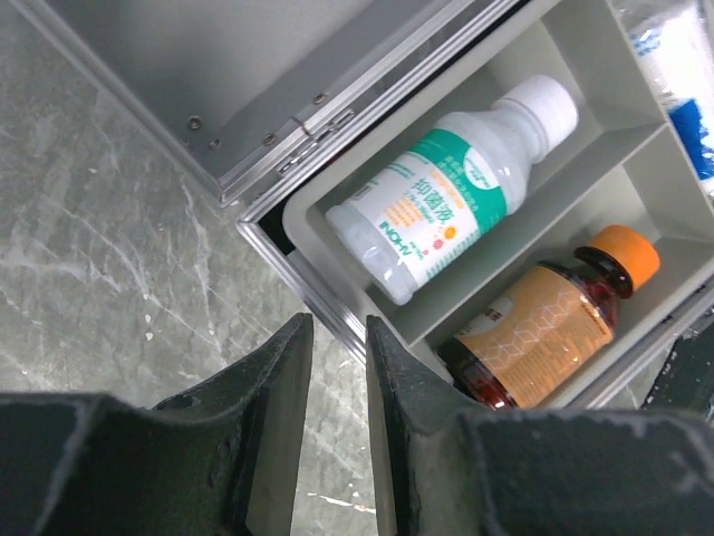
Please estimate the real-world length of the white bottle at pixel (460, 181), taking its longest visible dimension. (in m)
0.101 meters
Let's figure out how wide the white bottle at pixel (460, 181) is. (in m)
0.041 meters
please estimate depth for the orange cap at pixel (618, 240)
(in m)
0.189 meters
